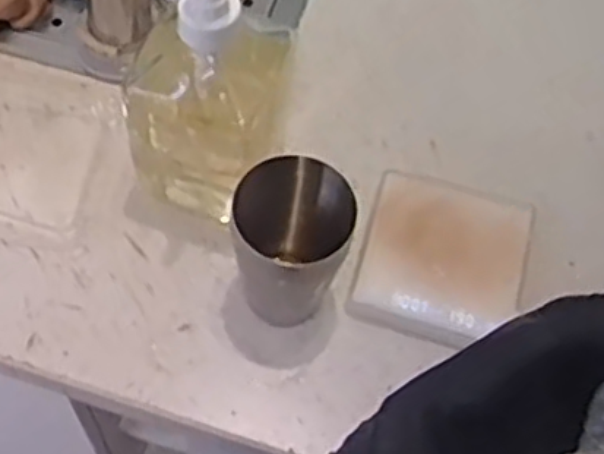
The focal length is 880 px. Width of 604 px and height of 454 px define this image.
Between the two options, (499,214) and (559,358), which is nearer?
(559,358)

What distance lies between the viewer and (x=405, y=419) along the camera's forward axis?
1.303 ft

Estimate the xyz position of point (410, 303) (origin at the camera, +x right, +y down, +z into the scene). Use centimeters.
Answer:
(7.8, 5.6, 65.5)

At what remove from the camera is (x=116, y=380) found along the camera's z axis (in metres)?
0.631

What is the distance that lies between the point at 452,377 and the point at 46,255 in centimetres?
38.7

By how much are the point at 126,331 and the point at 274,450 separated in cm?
13.9

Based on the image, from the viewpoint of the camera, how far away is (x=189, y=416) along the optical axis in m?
0.621

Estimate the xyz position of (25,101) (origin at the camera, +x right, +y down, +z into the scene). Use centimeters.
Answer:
(-23.3, -10.6, 72.5)

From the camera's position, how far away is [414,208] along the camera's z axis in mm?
677

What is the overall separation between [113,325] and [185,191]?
0.379ft

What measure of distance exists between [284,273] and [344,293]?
0.116 meters

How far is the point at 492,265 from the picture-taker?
2.174 feet

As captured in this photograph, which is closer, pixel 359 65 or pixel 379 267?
pixel 379 267

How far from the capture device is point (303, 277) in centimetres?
56.7

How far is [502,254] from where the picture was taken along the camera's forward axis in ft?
2.191

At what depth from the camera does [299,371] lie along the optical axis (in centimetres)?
64.3

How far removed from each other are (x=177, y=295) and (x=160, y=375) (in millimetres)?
64

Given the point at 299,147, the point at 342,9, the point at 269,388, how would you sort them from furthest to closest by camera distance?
the point at 342,9 → the point at 299,147 → the point at 269,388

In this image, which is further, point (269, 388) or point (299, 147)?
point (299, 147)

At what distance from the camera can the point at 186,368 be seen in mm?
638

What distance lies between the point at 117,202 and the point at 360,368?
229 millimetres

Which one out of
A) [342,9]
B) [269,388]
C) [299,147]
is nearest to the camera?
[269,388]

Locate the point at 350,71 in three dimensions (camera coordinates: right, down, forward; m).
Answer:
(0.041, -0.135, 0.769)
